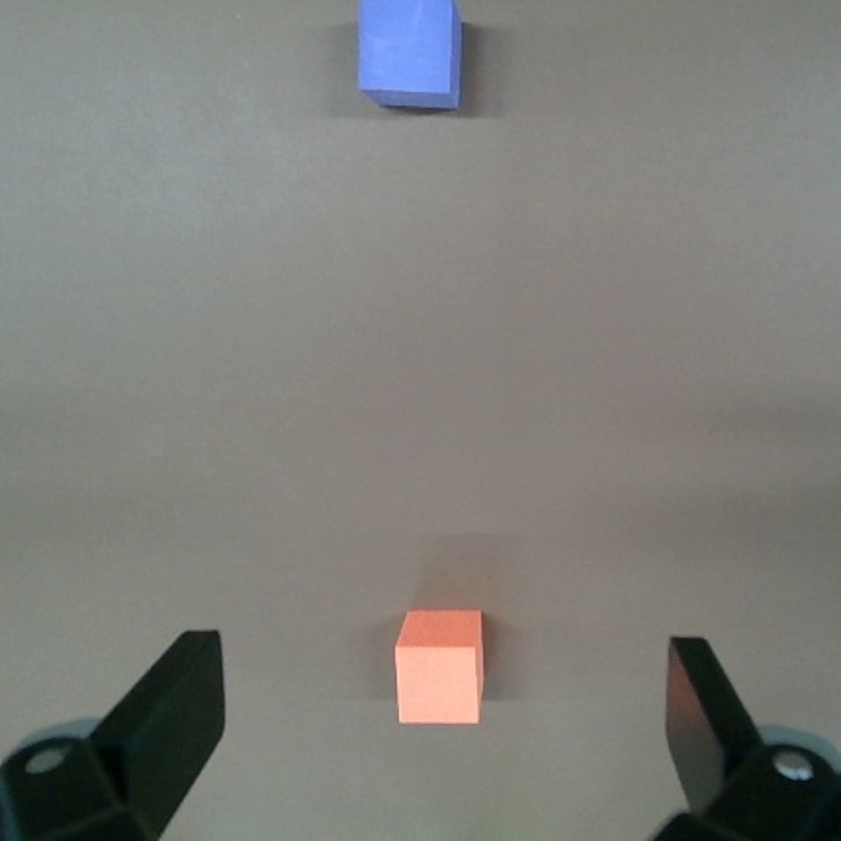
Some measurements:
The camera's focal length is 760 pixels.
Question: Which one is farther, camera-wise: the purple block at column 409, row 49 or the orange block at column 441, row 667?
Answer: The orange block

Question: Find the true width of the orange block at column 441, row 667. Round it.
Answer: About 7 cm

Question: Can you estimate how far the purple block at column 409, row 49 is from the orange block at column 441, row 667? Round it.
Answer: About 43 cm

